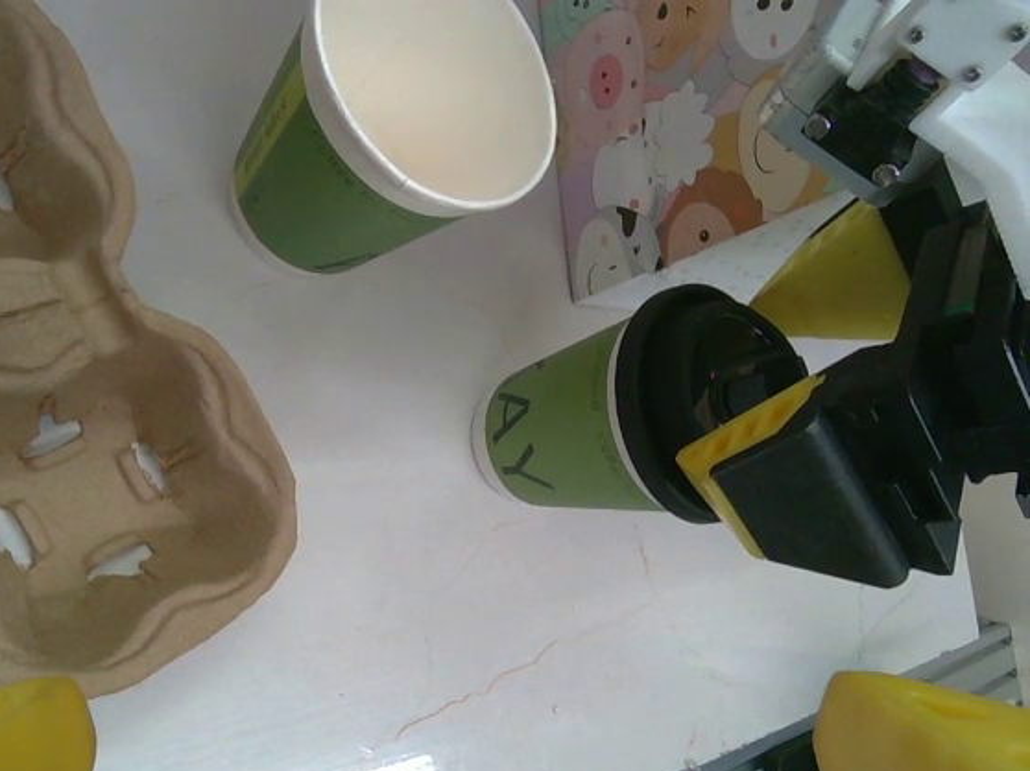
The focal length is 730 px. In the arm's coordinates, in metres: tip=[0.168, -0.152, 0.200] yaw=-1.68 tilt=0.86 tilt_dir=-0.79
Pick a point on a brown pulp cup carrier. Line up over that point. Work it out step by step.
Brown pulp cup carrier: at (34, 425)
Going straight down, the gripper lands at: (157, 639)
Offset right in the image ≈ -0.034 m
Offset up in the image ≈ 0.066 m
Image right, in the arm's axes = (cos(yaw), sin(yaw)) = (cos(-1.68), sin(-1.68)) = (-0.109, -0.994)
Image up, in the arm's axes = (-sin(yaw), cos(yaw)) = (0.994, -0.109)
Move = offset right × image right + offset up × image up = -0.034 × (-0.109, -0.994) + 0.066 × (0.994, -0.109) = (0.069, 0.027) m
Goal = tip + move = (0.168, -0.152) + (0.069, 0.027) = (0.237, -0.125) m
Distance to move = √(0.069² + 0.027²) = 0.074 m
Already lined up (within 0.02 m)? 0.074 ≥ 0.02, so no
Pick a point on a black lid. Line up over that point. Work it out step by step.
Black lid: at (670, 397)
Going straight down, the gripper lands at: (157, 639)
Offset right in the image ≈ 0.143 m
Offset up in the image ≈ 0.075 m
Image right, in the arm's axes = (cos(yaw), sin(yaw)) = (cos(-1.68), sin(-1.68)) = (-0.109, -0.994)
Image up, in the arm's axes = (-sin(yaw), cos(yaw)) = (0.994, -0.109)
Move = offset right × image right + offset up × image up = 0.143 × (-0.109, -0.994) + 0.075 × (0.994, -0.109) = (0.059, -0.150) m
Goal = tip + move = (0.168, -0.152) + (0.059, -0.150) = (0.227, -0.302) m
Distance to move = √(0.059² + (-0.150)²) = 0.161 m
Already lined up (within 0.02 m)? 0.161 ≥ 0.02, so no
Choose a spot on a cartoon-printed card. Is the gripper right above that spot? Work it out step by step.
Cartoon-printed card: at (680, 130)
Going straight down, the gripper lands at: (157, 639)
Offset right in the image ≈ 0.208 m
Offset up in the image ≈ 0.217 m
Image right, in the arm's axes = (cos(yaw), sin(yaw)) = (cos(-1.68), sin(-1.68)) = (-0.109, -0.994)
Image up, in the arm's axes = (-sin(yaw), cos(yaw)) = (0.994, -0.109)
Move = offset right × image right + offset up × image up = 0.208 × (-0.109, -0.994) + 0.217 × (0.994, -0.109) = (0.193, -0.230) m
Goal = tip + move = (0.168, -0.152) + (0.193, -0.230) = (0.361, -0.382) m
Distance to move = √(0.193² + (-0.230)²) = 0.300 m
Lined up (within 0.02 m)? 0.300 ≥ 0.02, so no
